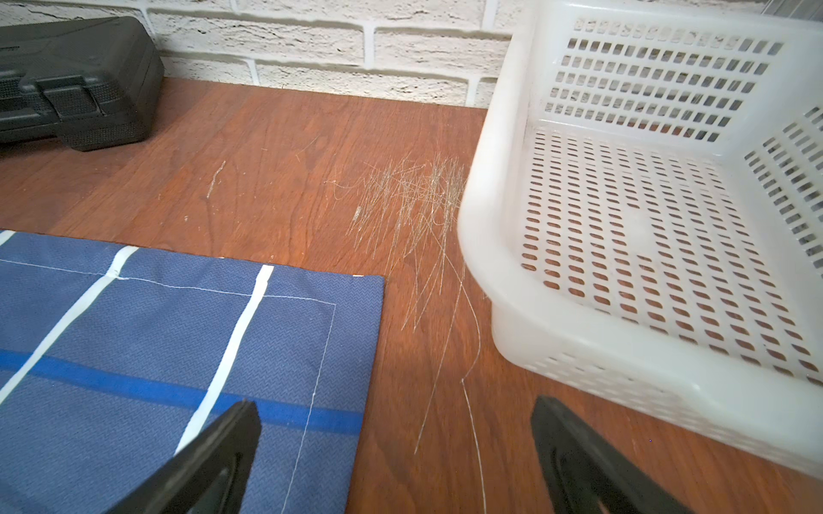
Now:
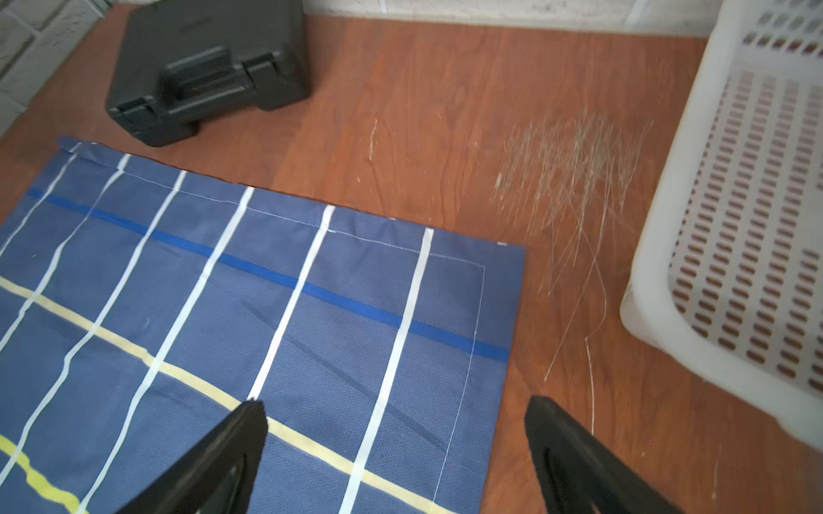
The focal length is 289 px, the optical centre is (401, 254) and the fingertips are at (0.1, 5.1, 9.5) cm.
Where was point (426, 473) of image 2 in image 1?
out of view
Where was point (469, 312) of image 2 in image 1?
[308, 366]
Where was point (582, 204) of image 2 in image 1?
[443, 230]
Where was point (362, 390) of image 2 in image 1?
out of view
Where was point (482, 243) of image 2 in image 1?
[334, 277]
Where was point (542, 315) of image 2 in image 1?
[408, 357]
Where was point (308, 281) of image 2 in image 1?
[52, 355]
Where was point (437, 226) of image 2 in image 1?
[280, 263]
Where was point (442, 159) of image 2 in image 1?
[295, 195]
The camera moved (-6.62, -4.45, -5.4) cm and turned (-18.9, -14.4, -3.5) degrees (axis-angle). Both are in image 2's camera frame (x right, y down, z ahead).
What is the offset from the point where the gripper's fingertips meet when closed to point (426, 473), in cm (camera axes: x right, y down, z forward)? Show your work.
In image 1: out of view, so can't triangulate
Estimated depth ≈ 21.0 cm
Right of the camera ≈ 1.8 cm
Down from the camera ≈ 14.8 cm
From the fingertips = (right, down, depth) − fingertips = (1.8, 14.8, 21.0) − (0.1, 5.1, 9.5) = (1.7, 9.7, 11.5) cm
Between the fingers? no
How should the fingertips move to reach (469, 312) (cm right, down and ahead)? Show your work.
In image 1: (308, 366)
Lens distortion: small
With the camera's turn undone = (308, 366) rotated by (18.9, 14.4, 3.5) degrees = (384, 259)
Disparity in x = 384 − 469 = -85 px
Pixels from centre = 384 − 401 = -17 px
Depth = (focal length × move right − pixels from centre × move ahead) / disparity = (289 × (-6.62) − (-17) × (-5.4)) / (-85) = (-1913.18 − 91.8) / (-85) = -2004.98 / (-85) = 23.6 cm
Right of the camera ≈ 5.5 cm
Down from the camera ≈ 4.4 cm
From the fingertips = (right, down, depth) − fingertips = (5.5, 4.4, 23.6) − (0.1, 5.1, 9.5) = (5.4, -0.7, 14.1) cm
Between the fingers? no
